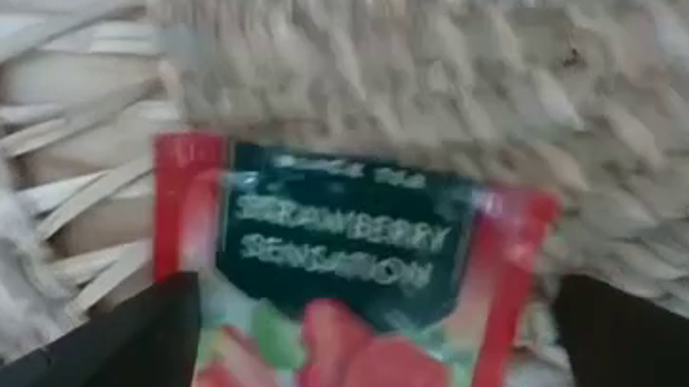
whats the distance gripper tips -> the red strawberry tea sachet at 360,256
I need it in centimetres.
1.3 centimetres.
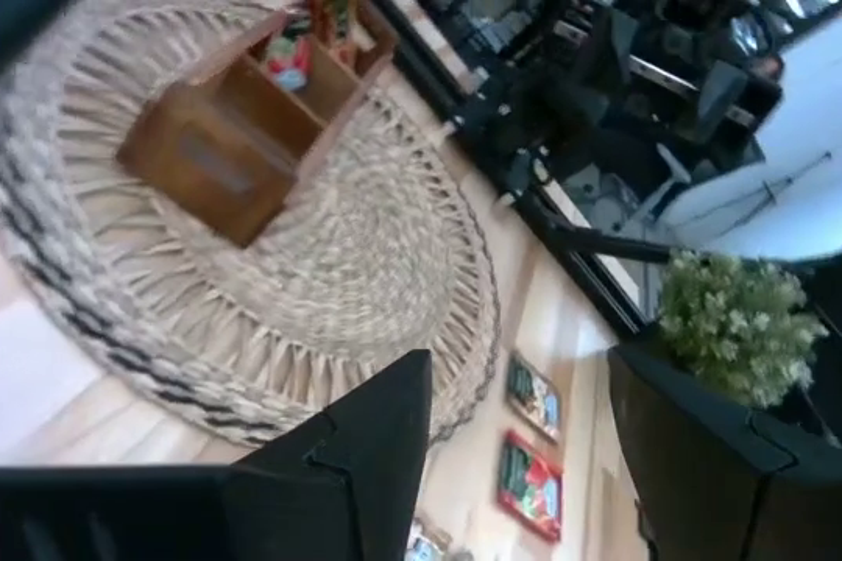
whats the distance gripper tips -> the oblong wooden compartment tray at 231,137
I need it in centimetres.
21.6 centimetres.
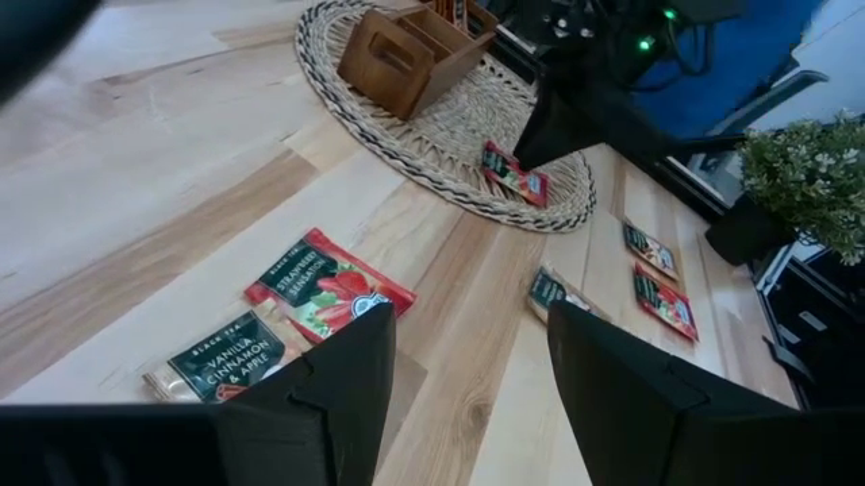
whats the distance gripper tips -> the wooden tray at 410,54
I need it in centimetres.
31.8 centimetres.
